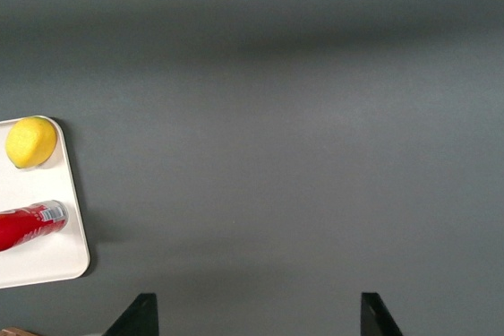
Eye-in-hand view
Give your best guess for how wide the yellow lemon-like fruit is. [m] approximately 0.079 meters
